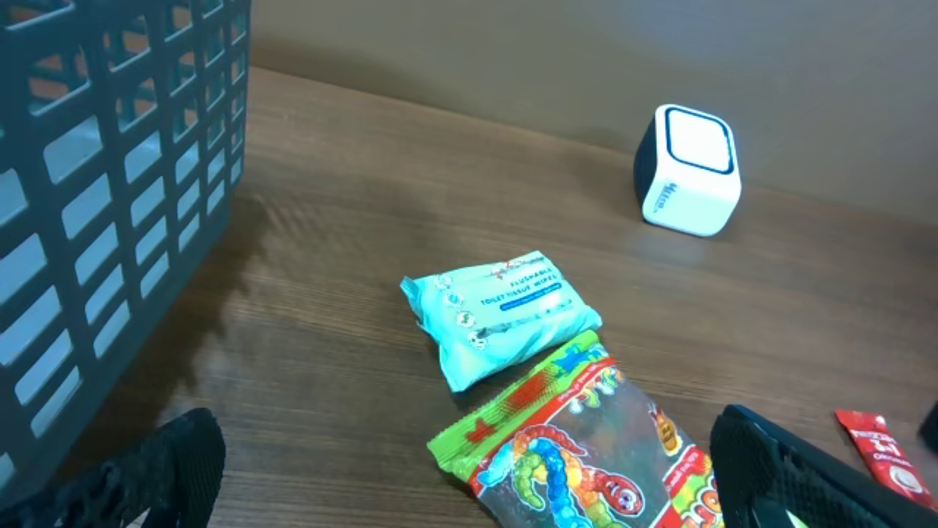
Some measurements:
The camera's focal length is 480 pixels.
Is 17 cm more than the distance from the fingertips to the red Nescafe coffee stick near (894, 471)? No
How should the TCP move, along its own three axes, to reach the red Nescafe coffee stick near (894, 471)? Right 27.2 cm; down 17.9 cm; forward 14.3 cm
